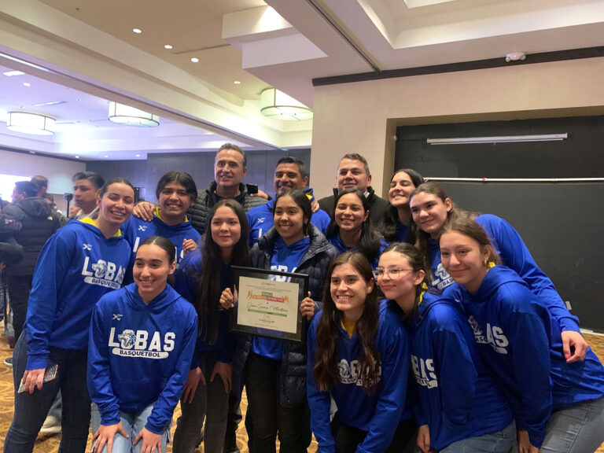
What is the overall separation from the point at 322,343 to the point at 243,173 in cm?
155

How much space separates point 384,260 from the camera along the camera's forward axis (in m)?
1.75

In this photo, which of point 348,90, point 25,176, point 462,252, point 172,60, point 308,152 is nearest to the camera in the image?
point 462,252

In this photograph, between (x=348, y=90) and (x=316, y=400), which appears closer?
(x=316, y=400)

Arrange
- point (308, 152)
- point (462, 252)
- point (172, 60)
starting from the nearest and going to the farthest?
1. point (462, 252)
2. point (172, 60)
3. point (308, 152)

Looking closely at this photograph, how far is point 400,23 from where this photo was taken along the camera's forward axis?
4332mm

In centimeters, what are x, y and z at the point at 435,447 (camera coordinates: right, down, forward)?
(54, 89, 164)

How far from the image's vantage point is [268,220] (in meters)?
2.60

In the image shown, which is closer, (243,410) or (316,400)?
(316,400)

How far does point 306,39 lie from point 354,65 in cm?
65

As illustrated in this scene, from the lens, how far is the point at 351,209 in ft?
7.29

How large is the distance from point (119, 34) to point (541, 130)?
5.56m

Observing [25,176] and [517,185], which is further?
[25,176]

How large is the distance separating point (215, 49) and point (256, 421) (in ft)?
17.3

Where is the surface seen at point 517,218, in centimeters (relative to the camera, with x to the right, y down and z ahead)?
(259, -10, 488)

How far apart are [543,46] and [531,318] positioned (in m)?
3.75

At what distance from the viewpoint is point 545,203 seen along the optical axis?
186 inches

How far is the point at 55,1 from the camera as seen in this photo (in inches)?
188

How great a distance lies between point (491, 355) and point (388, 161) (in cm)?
390

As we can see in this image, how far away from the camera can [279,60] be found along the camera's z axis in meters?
4.82

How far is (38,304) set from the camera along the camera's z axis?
1861 mm

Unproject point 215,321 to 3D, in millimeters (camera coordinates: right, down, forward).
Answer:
(-454, 500, 2137)

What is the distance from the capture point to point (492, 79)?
14.8 feet
